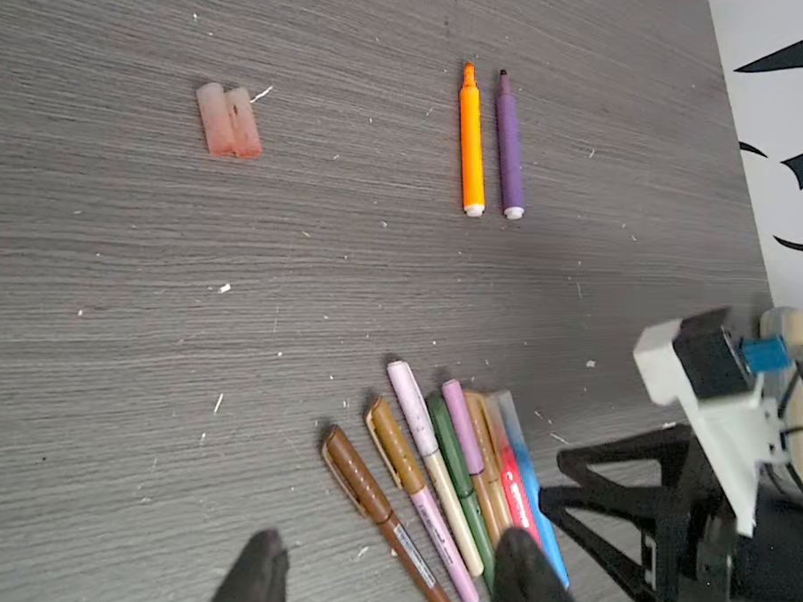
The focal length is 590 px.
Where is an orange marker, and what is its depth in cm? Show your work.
Position in the image: (467, 92)
Opposite edges: (467, 62), (474, 216)
Size in the image = √((474 − 467)² + (216 − 62)²) = 154 px
Physical size ≈ 12.2 cm
Depth = focal length × physical size ÷ size in the image = 590 × 12.2 ÷ 154 = 46.7 cm
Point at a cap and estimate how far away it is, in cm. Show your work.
Position in the image: (402, 464)
Opposite edges: (372, 404), (417, 492)
Size in the image = √((417 − 372)² + (492 − 404)²) = 99 px
Physical size ≈ 5.8 cm
Depth = focal length × physical size ÷ size in the image = 590 × 5.8 ÷ 99 = 34.6 cm
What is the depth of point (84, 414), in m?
0.278
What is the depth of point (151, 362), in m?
0.300
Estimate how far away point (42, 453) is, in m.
0.265
